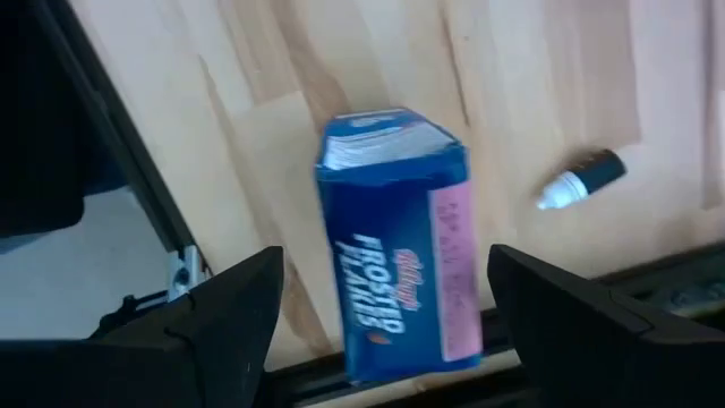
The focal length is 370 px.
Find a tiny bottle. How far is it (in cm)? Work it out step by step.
Position in the image: (600, 169)
Opposite edges: (570, 168), (587, 196)
Size in the image = √((587 - 570)² + (196 - 168)²) = 33 px
Physical size ≈ 1.8 cm
Distance from the camera = focal length × physical size / size in the image = 370 × 1.8 / 33 = 20.2 cm
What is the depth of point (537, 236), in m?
0.231
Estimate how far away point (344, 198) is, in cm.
9.1
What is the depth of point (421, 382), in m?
0.264
